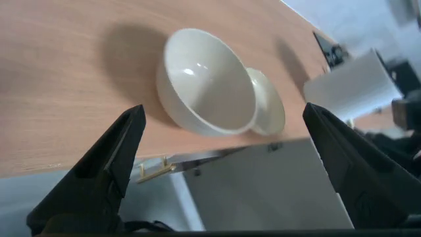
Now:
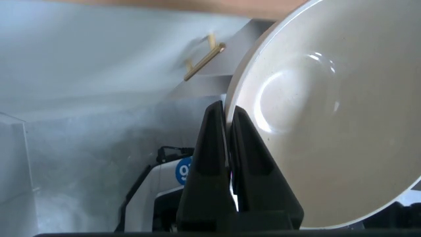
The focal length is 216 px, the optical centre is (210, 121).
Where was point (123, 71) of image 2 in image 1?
hidden
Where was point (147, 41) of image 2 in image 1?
hidden
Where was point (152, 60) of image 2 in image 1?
hidden
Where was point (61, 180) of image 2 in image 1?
out of view
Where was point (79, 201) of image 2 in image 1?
out of view
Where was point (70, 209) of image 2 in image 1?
out of view
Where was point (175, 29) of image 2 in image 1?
hidden
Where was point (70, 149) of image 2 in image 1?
out of view
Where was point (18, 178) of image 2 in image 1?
out of view
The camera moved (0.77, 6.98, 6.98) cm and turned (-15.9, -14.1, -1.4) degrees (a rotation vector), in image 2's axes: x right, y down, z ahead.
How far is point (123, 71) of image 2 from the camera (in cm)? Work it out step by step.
Same point in image 1: hidden, so can't triangulate
Estimated depth ≈ 37.4 cm
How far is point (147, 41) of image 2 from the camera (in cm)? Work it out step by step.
Same point in image 1: hidden, so can't triangulate
Estimated depth ≈ 27.7 cm
